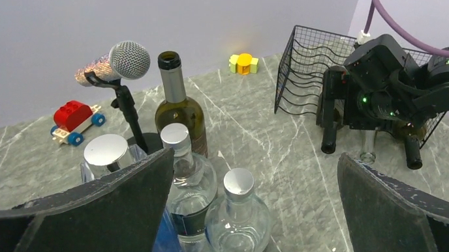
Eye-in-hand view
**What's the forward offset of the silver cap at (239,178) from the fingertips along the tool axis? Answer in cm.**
6.3

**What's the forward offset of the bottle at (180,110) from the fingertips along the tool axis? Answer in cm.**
19.1

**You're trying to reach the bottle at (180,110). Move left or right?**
left

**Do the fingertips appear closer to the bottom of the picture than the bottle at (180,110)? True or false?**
true

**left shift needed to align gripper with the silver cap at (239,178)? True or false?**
true

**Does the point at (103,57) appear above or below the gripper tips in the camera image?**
above

